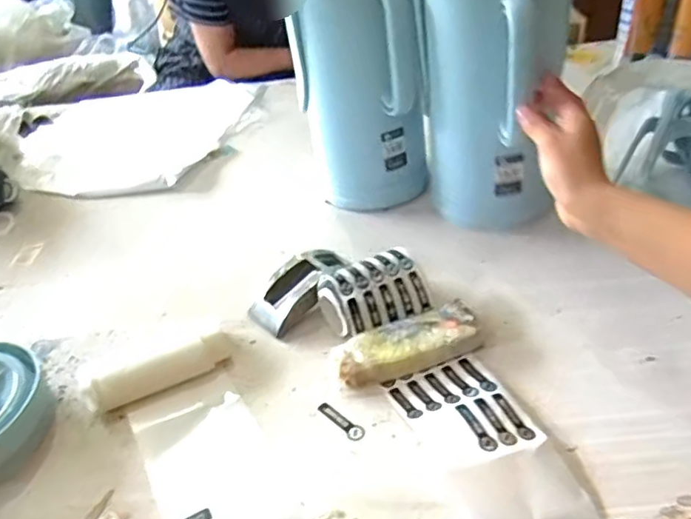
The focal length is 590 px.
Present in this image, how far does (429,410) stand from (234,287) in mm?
295

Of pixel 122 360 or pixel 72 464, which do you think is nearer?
pixel 72 464

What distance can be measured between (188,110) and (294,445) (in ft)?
2.405

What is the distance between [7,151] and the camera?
99.1 cm

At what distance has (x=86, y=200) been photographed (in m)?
0.889

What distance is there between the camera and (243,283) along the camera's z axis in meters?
0.708

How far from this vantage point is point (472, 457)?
1.553 feet

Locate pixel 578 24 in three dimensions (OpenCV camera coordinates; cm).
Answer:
(46.4, -46.8, 116.2)

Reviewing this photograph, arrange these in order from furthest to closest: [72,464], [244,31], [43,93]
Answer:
[43,93]
[244,31]
[72,464]

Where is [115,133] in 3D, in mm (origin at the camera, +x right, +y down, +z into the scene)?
(-404, -221, 1036)

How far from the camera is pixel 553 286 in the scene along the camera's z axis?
632 mm

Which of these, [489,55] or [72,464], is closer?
[72,464]

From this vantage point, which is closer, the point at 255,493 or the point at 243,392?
the point at 255,493

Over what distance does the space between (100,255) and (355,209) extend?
0.345 m

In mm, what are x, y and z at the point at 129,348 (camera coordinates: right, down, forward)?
(-233, 96, 639)

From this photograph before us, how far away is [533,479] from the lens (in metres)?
0.458

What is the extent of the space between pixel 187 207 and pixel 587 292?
0.552 m

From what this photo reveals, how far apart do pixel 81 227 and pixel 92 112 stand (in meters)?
0.392

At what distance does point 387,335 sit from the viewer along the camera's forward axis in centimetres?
57.7

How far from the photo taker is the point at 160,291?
2.320ft

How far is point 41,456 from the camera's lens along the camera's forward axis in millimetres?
544

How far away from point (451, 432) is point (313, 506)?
129mm

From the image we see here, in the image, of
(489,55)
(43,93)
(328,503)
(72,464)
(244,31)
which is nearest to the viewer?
(328,503)
